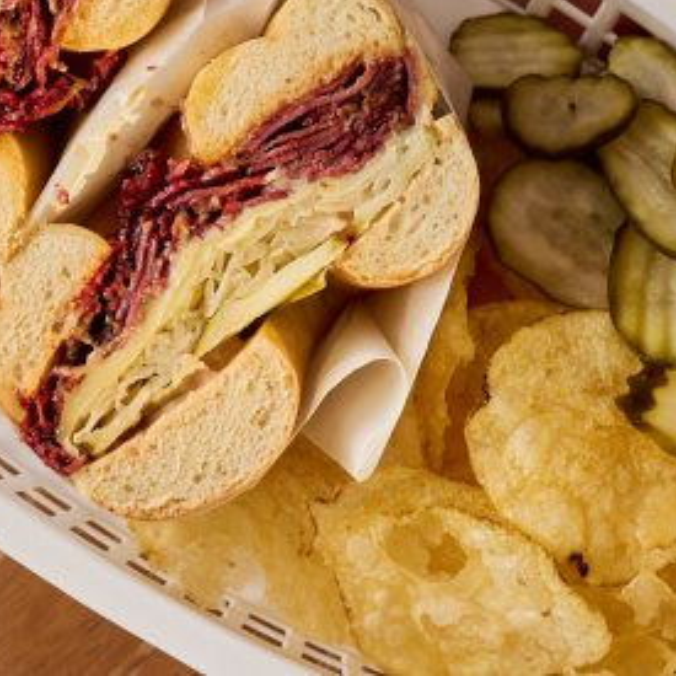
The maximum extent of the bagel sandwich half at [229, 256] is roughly 11.1cm.
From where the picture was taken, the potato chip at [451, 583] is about 50.3cm away.
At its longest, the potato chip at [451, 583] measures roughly 6.5cm.
